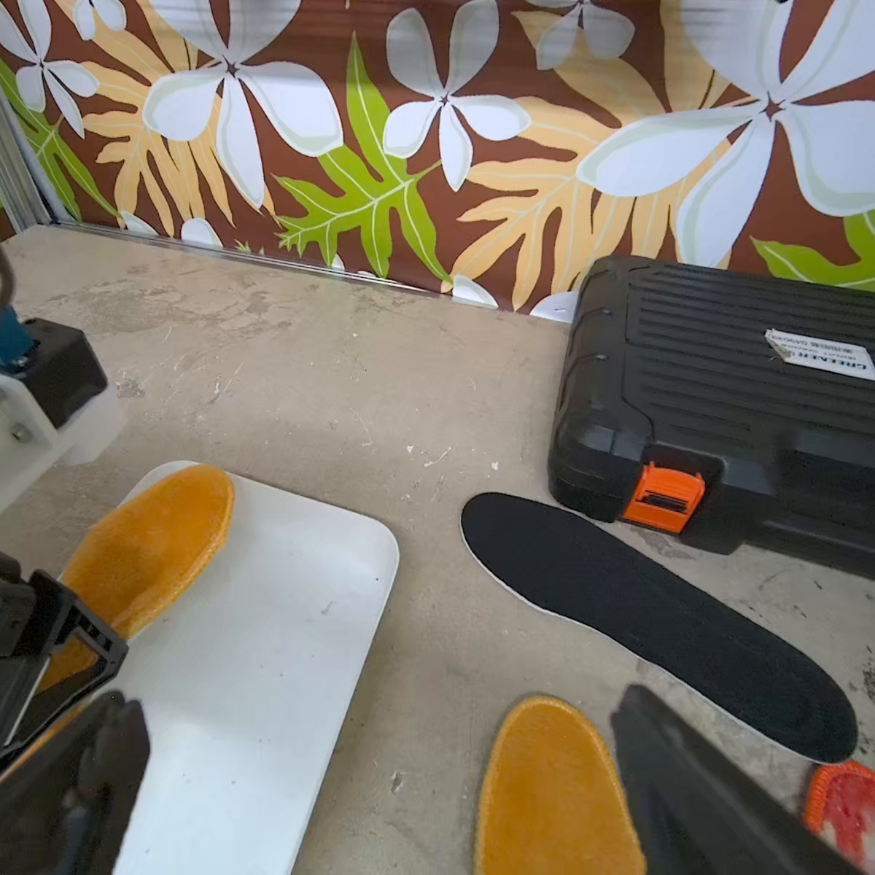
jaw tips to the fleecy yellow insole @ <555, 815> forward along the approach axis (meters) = 0.079
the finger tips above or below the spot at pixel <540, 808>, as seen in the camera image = above
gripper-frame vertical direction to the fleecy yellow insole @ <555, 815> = down
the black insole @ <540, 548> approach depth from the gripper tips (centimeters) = 21.3
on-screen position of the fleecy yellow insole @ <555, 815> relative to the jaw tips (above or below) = below
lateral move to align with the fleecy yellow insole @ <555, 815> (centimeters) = right 9.1
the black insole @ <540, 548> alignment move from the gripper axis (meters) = right 0.117, then down 0.131
